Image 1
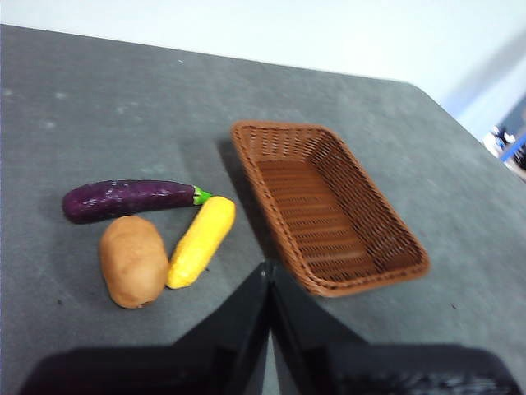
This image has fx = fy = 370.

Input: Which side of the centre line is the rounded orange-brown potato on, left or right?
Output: Left
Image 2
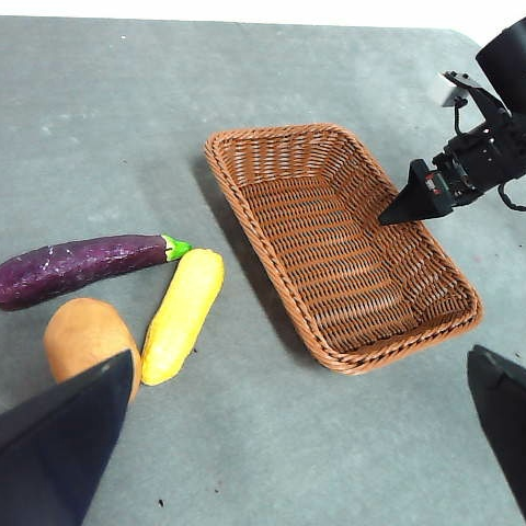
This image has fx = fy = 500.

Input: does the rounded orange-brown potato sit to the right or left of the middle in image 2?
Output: Left
